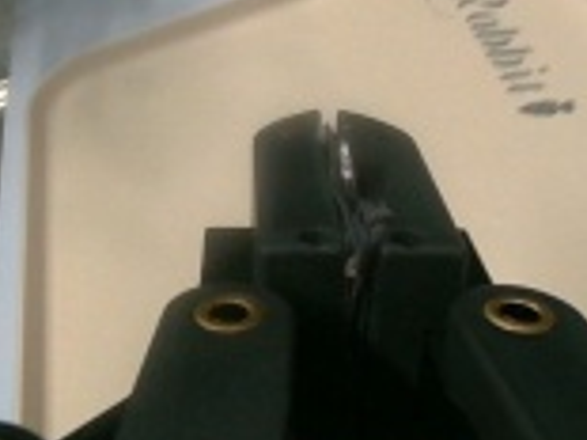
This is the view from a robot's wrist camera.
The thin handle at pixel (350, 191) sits 9 cm from the camera.
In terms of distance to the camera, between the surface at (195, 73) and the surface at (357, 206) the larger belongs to the surface at (195, 73).
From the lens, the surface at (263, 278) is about 8 cm away.
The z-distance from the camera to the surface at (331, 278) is 8 cm.
